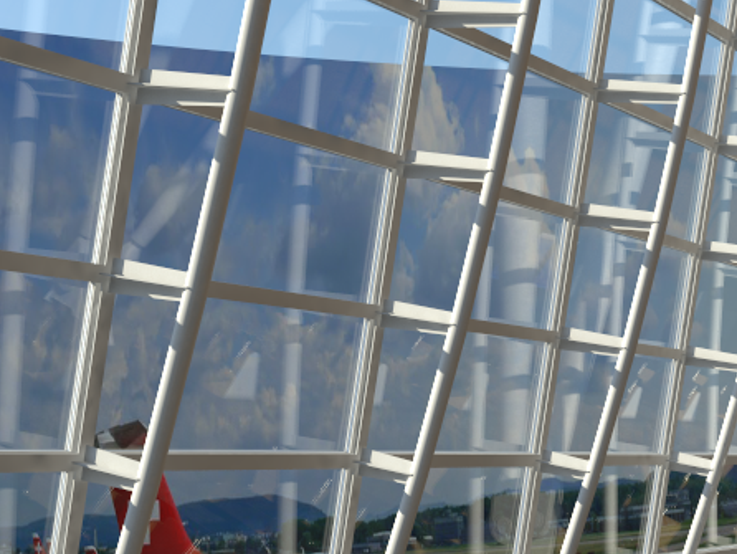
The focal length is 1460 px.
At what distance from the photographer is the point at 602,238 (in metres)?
13.5

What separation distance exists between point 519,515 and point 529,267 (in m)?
2.24

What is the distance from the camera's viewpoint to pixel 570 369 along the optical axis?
1335 cm

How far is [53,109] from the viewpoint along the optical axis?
27.3 feet

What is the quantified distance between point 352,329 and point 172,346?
2.65 m

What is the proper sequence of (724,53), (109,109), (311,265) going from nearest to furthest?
(109,109) → (311,265) → (724,53)

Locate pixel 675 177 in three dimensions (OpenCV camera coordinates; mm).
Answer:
(2635, -850, 12438)

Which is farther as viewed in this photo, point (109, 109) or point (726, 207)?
point (726, 207)

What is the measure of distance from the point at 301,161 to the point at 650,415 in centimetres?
623

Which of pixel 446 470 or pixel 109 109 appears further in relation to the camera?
pixel 446 470

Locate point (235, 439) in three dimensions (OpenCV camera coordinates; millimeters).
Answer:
(-888, 1089, 9798)

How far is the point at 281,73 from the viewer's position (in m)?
9.78

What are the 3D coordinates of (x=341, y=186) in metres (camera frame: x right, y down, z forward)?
(-0.19, -0.64, 10.40)

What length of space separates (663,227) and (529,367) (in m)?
1.69

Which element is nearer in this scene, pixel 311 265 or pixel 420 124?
pixel 311 265

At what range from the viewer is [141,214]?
29.3 feet

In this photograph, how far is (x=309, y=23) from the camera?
392 inches

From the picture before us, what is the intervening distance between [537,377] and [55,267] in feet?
18.7

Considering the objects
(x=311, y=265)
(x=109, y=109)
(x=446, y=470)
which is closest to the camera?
(x=109, y=109)

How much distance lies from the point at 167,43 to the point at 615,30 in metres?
5.62

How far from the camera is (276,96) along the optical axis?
32.0ft

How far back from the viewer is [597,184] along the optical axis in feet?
43.8

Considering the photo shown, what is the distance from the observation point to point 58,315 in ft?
27.9
